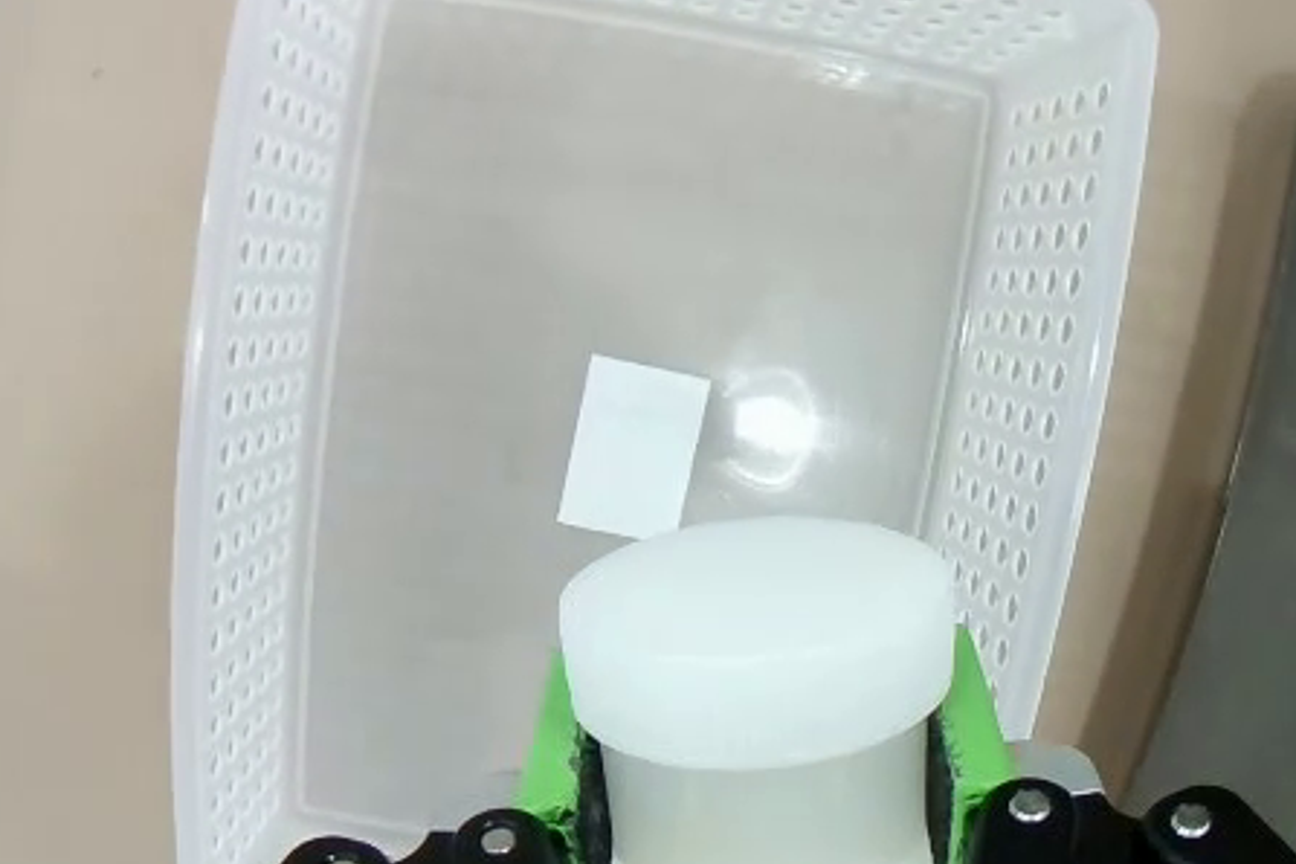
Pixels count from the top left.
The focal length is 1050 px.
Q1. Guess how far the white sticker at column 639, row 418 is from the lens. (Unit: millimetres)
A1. approx. 298 millimetres

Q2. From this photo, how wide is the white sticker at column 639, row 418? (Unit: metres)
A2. approx. 0.034 metres

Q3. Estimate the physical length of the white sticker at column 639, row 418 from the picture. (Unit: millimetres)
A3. approx. 48 millimetres

